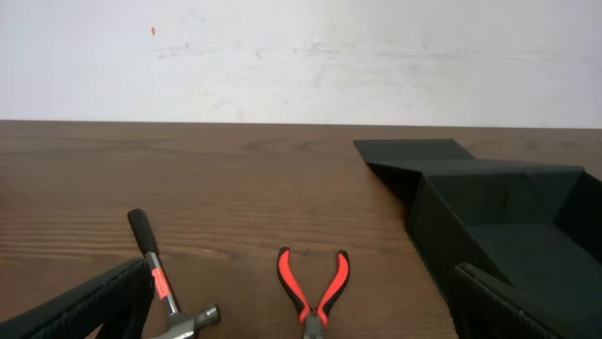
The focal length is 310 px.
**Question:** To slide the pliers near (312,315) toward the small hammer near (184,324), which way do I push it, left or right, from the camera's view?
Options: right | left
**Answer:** left

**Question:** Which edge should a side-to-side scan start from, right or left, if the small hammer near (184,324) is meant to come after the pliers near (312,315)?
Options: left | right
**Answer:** right

